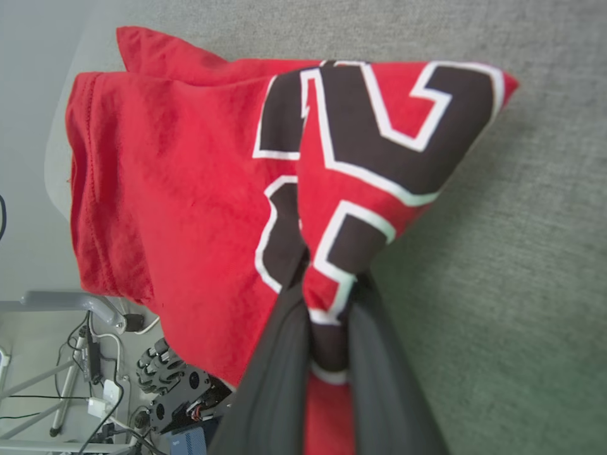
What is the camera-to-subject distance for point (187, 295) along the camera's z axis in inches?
5.84

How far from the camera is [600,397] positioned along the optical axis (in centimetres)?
7.7

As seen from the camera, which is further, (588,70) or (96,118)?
(96,118)

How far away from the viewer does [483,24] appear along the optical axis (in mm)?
101

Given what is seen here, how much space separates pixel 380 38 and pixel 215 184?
0.317ft

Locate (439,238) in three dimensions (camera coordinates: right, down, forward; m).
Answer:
(0.048, 0.004, 0.106)

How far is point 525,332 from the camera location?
0.291ft

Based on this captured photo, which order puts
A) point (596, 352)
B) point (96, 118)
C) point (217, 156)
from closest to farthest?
1. point (596, 352)
2. point (217, 156)
3. point (96, 118)

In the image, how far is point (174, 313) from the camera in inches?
6.06

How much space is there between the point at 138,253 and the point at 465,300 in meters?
0.178

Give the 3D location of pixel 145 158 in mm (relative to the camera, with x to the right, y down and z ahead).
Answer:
(-84, -37, 170)

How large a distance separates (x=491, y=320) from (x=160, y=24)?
324 mm

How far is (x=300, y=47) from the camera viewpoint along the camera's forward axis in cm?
15.6

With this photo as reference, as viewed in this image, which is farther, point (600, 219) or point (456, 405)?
point (456, 405)

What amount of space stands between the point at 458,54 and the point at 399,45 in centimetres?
2.5

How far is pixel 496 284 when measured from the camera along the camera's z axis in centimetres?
9.4

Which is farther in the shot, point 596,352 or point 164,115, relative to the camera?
point 164,115

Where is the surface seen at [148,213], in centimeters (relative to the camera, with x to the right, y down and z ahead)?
(-8.1, -0.8, 16.9)

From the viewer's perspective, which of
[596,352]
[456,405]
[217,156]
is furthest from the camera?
[217,156]

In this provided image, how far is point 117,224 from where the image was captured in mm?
195

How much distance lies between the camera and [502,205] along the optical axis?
0.307 ft

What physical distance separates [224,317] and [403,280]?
2.97 inches
